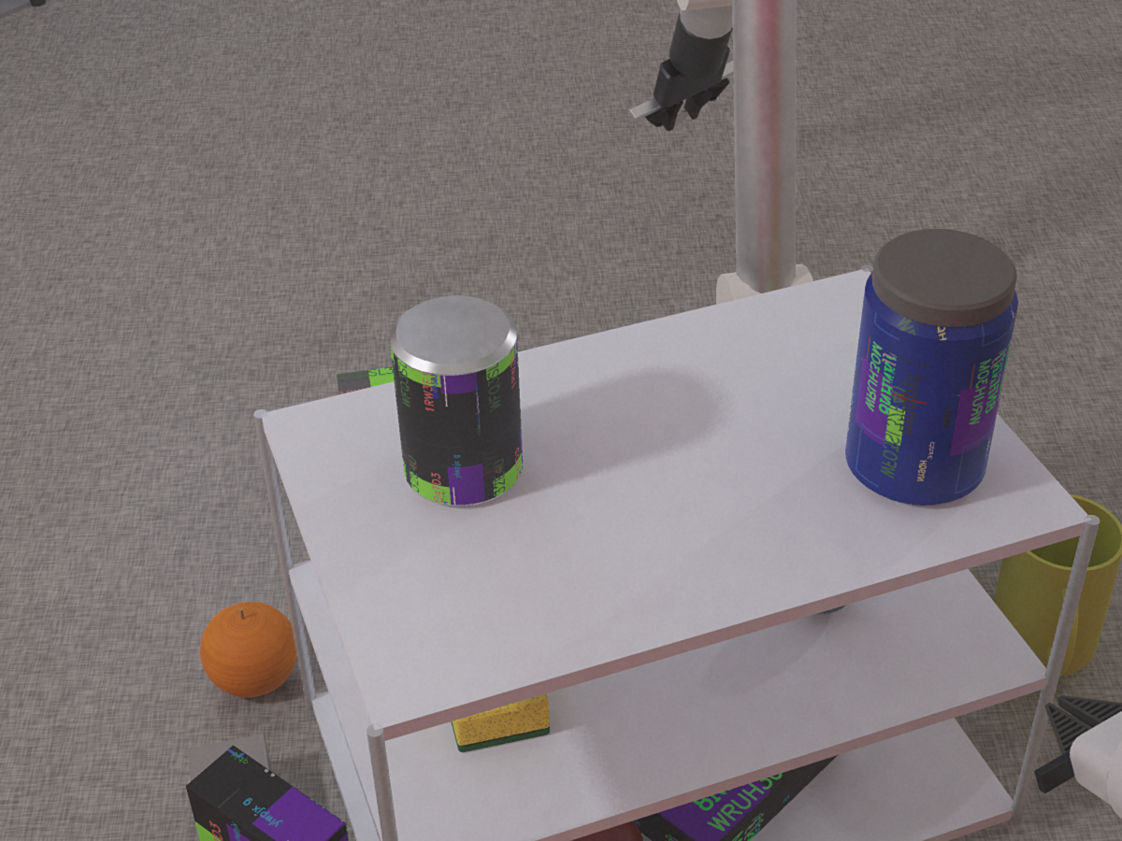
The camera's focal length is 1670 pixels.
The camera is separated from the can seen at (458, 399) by 0.954 m.
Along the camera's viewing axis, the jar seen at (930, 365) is 0.931 m out.
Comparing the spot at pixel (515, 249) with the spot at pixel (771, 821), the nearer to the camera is the spot at pixel (771, 821).
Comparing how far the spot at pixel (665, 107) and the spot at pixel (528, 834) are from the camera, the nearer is the spot at pixel (528, 834).
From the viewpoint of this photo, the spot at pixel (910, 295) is 0.917 m away.
